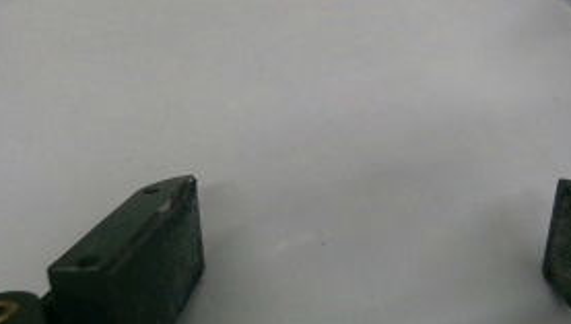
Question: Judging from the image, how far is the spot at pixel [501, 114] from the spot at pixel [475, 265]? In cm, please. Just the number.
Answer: 4.5

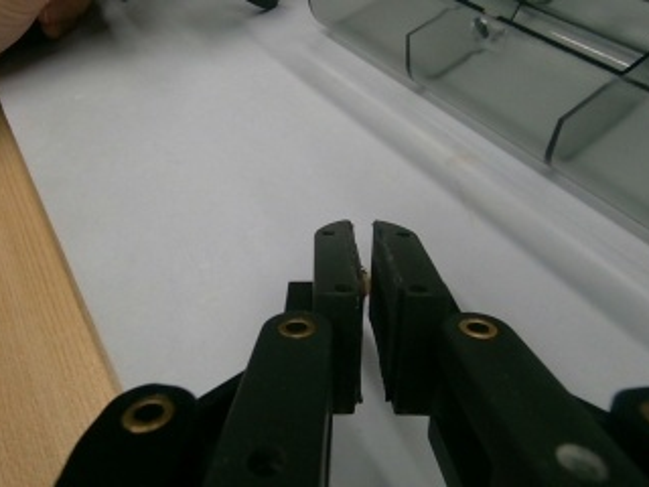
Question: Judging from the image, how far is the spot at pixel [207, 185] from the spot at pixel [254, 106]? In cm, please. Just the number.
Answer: 4.2

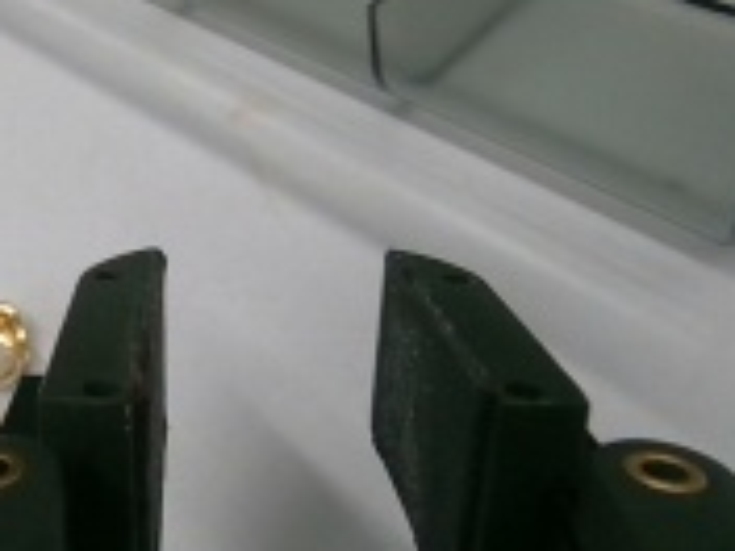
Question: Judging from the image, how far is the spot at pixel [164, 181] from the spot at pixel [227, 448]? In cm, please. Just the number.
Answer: 5.7

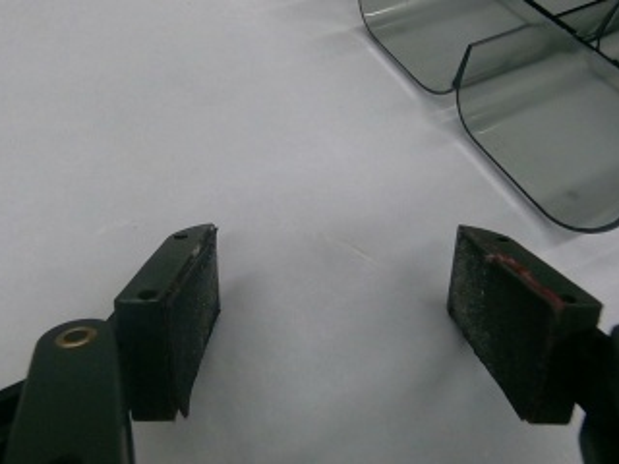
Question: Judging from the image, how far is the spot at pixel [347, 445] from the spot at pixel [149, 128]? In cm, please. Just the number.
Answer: 11.3

